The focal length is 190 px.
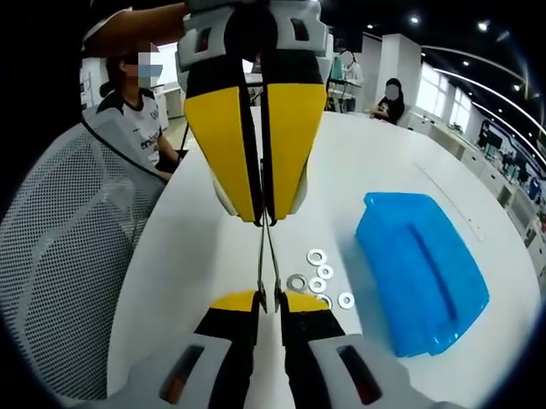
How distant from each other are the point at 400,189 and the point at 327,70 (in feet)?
1.015

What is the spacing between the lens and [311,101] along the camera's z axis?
0.055 meters

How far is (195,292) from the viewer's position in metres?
0.140

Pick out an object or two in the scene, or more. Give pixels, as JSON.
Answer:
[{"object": "mesh chair", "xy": [69, 249]}, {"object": "slim metal tweezers", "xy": [262, 252]}]

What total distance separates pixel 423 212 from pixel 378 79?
464.4 cm

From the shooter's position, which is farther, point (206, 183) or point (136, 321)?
point (206, 183)

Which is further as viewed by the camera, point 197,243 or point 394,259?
point 197,243

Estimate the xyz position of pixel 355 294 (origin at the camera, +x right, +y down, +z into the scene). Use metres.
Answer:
(0.077, 0.083, 0.144)

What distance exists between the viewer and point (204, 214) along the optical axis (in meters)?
0.215

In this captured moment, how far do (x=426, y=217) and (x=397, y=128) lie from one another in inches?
31.56

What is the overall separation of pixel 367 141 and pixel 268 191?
0.516 meters

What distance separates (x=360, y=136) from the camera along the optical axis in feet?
1.601

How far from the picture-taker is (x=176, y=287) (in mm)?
140

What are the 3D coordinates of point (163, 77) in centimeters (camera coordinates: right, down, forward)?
(-271.0, -318.6, 317.8)

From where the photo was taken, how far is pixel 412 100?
10.088 feet

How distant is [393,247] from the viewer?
0.129 metres

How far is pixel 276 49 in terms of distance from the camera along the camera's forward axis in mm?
56

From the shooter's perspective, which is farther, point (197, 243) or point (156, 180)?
point (156, 180)
